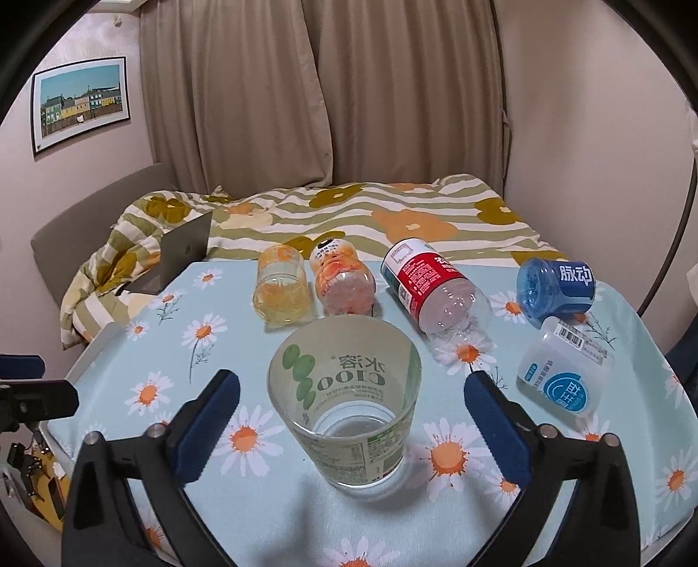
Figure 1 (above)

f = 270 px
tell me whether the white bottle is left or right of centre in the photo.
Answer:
right
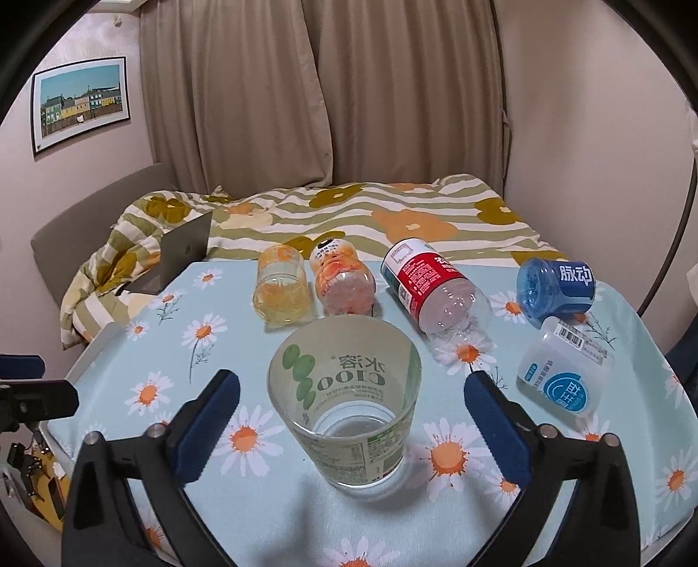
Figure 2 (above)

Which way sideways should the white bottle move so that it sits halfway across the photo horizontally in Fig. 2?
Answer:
left
